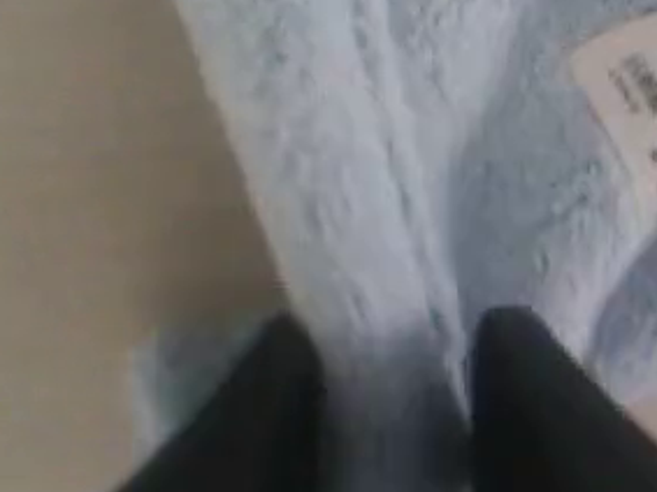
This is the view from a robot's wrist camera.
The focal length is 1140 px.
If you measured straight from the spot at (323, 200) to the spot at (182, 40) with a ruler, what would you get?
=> roughly 4.5 cm
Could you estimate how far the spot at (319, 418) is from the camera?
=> roughly 12.1 cm
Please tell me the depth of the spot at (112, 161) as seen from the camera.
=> roughly 15.7 cm
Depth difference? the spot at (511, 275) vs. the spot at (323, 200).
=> roughly 2.8 cm
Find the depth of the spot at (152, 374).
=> roughly 16.8 cm
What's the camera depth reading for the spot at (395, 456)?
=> roughly 12.3 cm
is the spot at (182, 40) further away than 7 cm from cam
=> yep
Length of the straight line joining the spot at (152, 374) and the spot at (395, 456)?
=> roughly 5.5 cm
